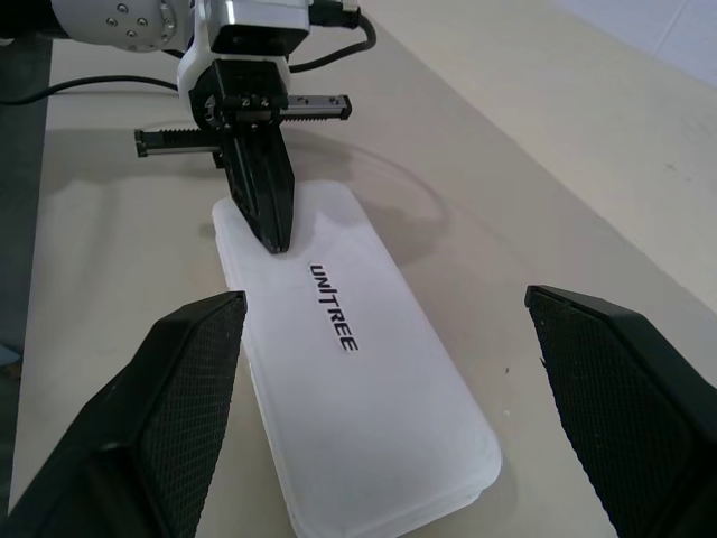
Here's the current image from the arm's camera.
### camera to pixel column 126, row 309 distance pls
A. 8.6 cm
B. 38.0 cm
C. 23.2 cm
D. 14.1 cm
C.

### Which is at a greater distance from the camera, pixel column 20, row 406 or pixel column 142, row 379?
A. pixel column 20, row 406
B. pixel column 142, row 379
A.

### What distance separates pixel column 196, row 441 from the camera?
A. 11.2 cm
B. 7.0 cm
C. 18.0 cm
B.

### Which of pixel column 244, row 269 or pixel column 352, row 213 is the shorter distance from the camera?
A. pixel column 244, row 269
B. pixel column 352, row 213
A.

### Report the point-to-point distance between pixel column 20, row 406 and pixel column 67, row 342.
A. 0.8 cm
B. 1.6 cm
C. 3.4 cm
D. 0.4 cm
C.

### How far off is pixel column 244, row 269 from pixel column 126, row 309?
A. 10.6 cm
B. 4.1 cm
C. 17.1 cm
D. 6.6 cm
D.

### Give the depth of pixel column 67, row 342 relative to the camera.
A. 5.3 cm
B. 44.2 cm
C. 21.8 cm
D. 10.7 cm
C.

